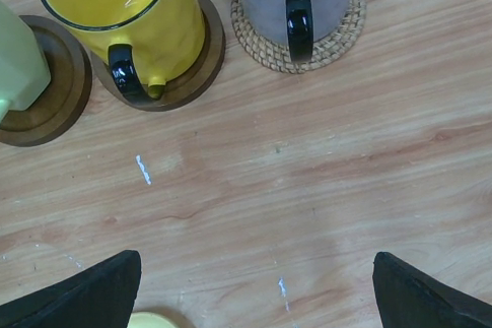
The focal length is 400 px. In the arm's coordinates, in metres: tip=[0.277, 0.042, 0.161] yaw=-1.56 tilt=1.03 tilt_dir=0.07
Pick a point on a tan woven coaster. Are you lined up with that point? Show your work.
Tan woven coaster: at (269, 53)
Spot straight below the gripper: (280, 267)
Gap right in the picture ≈ -0.008 m
Gap up in the picture ≈ 0.168 m
Picture right, in the arm's axes = (cos(yaw), sin(yaw)) = (cos(-1.56), sin(-1.56)) = (0.011, -1.000)
Picture up, in the arm's axes = (-sin(yaw), cos(yaw)) = (1.000, 0.011)
Move = gap right * picture right + gap up * picture up = -0.008 * (0.011, -1.000) + 0.168 * (1.000, 0.011) = (0.168, 0.010) m
Target = tip + move = (0.277, 0.042) + (0.168, 0.010) = (0.445, 0.052) m
Length of the move = sqrt(0.168^2 + 0.010^2) = 0.168 m
Lined up (within 0.02 m)? 0.168 >= 0.02, so no
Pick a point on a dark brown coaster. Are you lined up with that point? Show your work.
Dark brown coaster: at (188, 86)
Spot straight below the gripper: (280, 267)
Gap right in the picture ≈ -0.071 m
Gap up in the picture ≈ 0.140 m
Picture right, in the arm's axes = (cos(yaw), sin(yaw)) = (cos(-1.56), sin(-1.56)) = (0.011, -1.000)
Picture up, in the arm's axes = (-sin(yaw), cos(yaw)) = (1.000, 0.011)
Move = gap right * picture right + gap up * picture up = -0.071 * (0.011, -1.000) + 0.140 * (1.000, 0.011) = (0.139, 0.073) m
Target = tip + move = (0.277, 0.042) + (0.139, 0.073) = (0.416, 0.115) m
Length of the move = sqrt(0.139^2 + 0.073^2) = 0.157 m
Lined up (within 0.02 m)? 0.157 >= 0.02, so no
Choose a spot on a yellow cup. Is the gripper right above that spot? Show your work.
Yellow cup: at (138, 17)
Spot straight below the gripper: (280, 267)
Gap right in the picture ≈ -0.076 m
Gap up in the picture ≈ 0.142 m
Picture right, in the arm's axes = (cos(yaw), sin(yaw)) = (cos(-1.56), sin(-1.56)) = (0.011, -1.000)
Picture up, in the arm's axes = (-sin(yaw), cos(yaw)) = (1.000, 0.011)
Move = gap right * picture right + gap up * picture up = -0.076 * (0.011, -1.000) + 0.142 * (1.000, 0.011) = (0.141, 0.078) m
Target = tip + move = (0.277, 0.042) + (0.141, 0.078) = (0.418, 0.120) m
Length of the move = sqrt(0.141^2 + 0.078^2) = 0.161 m
Lined up (within 0.02 m)? 0.161 >= 0.02, so no
